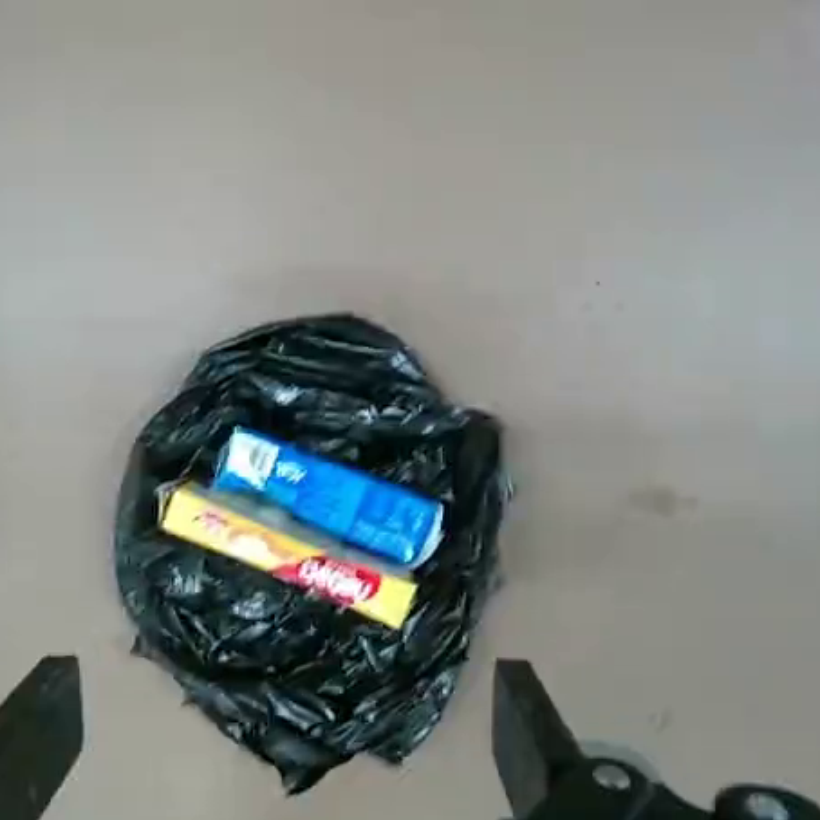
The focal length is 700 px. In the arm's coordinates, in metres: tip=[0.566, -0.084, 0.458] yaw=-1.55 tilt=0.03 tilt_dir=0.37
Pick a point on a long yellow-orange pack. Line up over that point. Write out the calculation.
Long yellow-orange pack: pixel (235, 528)
Spot straight below the gripper: (333, 453)
Gap right in the image ~ -0.071 m
Gap up in the image ~ -0.049 m
Image right, in the arm's axes = (cos(yaw), sin(yaw)) = (cos(-1.55), sin(-1.55)) = (0.021, -1.000)
Image up, in the arm's axes = (-sin(yaw), cos(yaw)) = (1.000, 0.021)
Move = gap right * image right + gap up * image up = -0.071 * (0.021, -1.000) + (-0.049) * (1.000, 0.021) = (-0.050, 0.070) m
Goal = tip + move = (0.566, -0.084) + (-0.050, 0.070) = (0.516, -0.014) m
Distance to move = sqrt((-0.050)**2 + 0.070**2) = 0.086 m
Lined up to begin with (within 0.02 m)? 0.086 >= 0.02, so no
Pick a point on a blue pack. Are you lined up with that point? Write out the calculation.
Blue pack: pixel (371, 513)
Spot straight below the gripper: (333, 453)
Gap right in the image ~ 0.031 m
Gap up in the image ~ -0.045 m
Image right, in the arm's axes = (cos(yaw), sin(yaw)) = (cos(-1.55), sin(-1.55)) = (0.021, -1.000)
Image up, in the arm's axes = (-sin(yaw), cos(yaw)) = (1.000, 0.021)
Move = gap right * image right + gap up * image up = 0.031 * (0.021, -1.000) + (-0.045) * (1.000, 0.021) = (-0.044, -0.032) m
Goal = tip + move = (0.566, -0.084) + (-0.044, -0.032) = (0.522, -0.116) m
Distance to move = sqrt((-0.044)**2 + (-0.032)**2) = 0.054 m
Lined up (within 0.02 m)? 0.054 >= 0.02, so no
